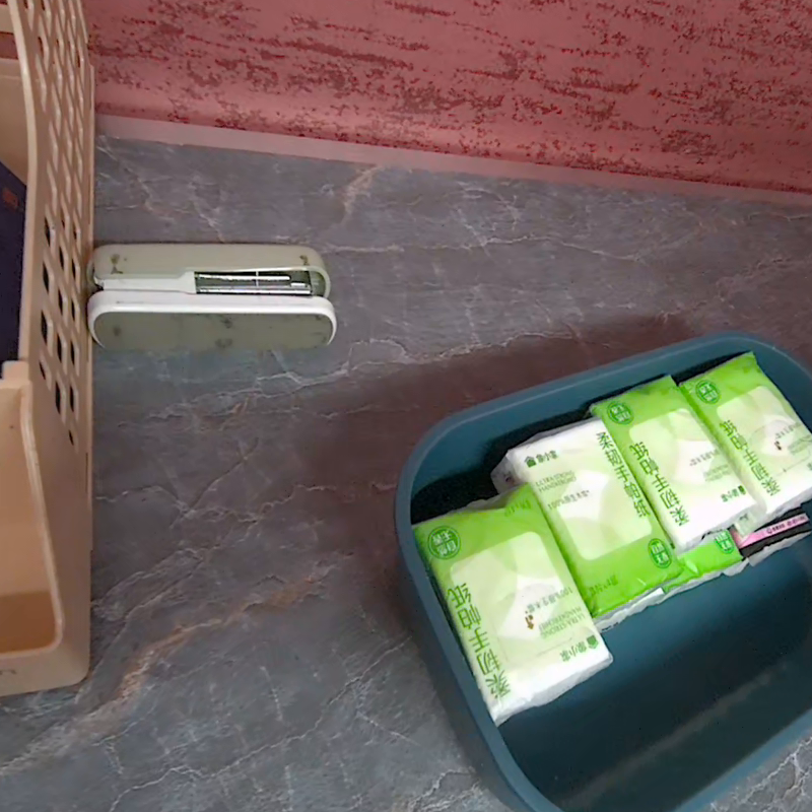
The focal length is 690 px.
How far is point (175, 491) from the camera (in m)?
0.29
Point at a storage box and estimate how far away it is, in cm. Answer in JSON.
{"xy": [744, 661], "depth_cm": 34.4}
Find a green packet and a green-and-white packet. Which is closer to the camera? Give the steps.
Green packet: pixel (534, 648), depth ≈ 24.8 cm
Green-and-white packet: pixel (683, 470), depth ≈ 30.9 cm
Depths: 24.8 < 30.9
Closer to the camera: green packet
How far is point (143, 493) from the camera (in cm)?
29.0
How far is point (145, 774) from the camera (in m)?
0.25
